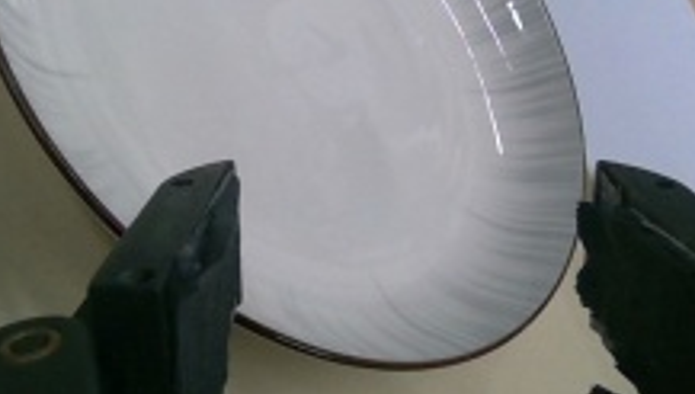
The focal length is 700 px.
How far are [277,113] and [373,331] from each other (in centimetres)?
6.5

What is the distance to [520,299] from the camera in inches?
7.23

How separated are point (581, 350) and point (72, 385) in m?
0.206

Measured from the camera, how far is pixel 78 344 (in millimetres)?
65

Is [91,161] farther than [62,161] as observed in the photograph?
Yes

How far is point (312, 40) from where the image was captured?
206mm

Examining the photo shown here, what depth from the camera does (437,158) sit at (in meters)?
0.217

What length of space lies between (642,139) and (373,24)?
17.0 cm

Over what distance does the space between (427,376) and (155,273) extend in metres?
0.134

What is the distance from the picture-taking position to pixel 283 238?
6.85 inches

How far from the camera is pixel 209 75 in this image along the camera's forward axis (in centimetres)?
18.0

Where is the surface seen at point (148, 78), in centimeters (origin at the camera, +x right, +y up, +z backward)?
(-4.8, 2.9, -16.8)

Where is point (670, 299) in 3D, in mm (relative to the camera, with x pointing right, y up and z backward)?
(38, -12, -81)

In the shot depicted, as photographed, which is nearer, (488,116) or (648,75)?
(488,116)

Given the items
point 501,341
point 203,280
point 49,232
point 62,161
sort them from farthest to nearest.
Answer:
point 501,341 → point 49,232 → point 62,161 → point 203,280

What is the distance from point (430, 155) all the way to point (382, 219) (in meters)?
0.033

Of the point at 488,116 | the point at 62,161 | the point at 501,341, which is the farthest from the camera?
the point at 488,116

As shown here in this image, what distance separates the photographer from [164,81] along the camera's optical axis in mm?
171

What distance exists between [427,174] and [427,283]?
0.132ft

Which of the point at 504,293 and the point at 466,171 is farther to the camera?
the point at 466,171

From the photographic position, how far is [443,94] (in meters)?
0.228

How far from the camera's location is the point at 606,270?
95 millimetres

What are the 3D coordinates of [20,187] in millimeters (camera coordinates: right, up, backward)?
(-68, 2, -144)
